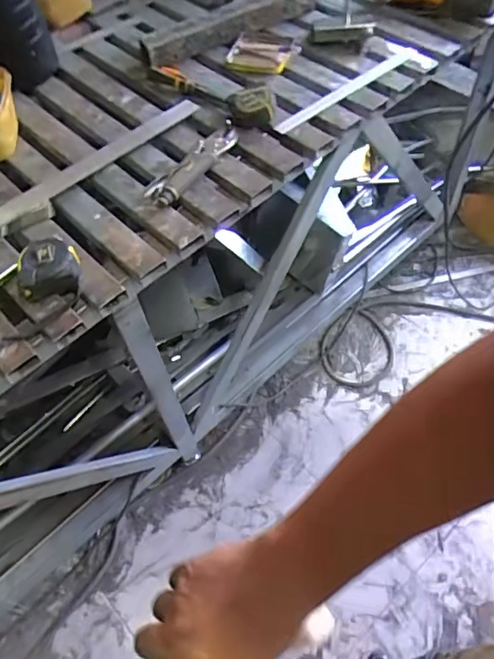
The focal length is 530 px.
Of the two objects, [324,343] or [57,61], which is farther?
[324,343]

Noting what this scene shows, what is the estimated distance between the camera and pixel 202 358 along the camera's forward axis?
1.55m

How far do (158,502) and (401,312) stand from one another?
3.115 feet

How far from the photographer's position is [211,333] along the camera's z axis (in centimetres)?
158.4

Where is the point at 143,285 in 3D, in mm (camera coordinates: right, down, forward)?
(-161, -68, 820)

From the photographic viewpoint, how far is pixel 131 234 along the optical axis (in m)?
0.83

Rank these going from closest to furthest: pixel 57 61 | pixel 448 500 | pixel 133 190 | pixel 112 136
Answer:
pixel 448 500 → pixel 133 190 → pixel 112 136 → pixel 57 61

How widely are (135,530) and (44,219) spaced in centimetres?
92.0

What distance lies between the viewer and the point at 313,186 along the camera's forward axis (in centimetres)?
128.9

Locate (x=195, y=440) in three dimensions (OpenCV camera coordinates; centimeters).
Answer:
(-13.6, 29.4, 139.4)

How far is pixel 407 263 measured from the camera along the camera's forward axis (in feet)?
5.76

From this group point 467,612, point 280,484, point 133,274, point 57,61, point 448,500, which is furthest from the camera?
point 280,484

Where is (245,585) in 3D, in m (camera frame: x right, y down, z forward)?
(-0.001, 0.187, 0.386)

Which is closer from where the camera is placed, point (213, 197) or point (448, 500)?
point (448, 500)

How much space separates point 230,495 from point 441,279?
99.0 centimetres

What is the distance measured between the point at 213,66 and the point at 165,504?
1092 mm

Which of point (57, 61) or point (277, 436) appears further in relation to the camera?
point (277, 436)

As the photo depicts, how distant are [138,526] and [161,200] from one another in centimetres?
95.2

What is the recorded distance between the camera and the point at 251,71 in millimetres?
1049

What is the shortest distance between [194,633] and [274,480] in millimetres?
1107

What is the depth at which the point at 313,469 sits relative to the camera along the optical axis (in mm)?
1489

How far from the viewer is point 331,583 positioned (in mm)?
374

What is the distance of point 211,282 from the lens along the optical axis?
1570 millimetres
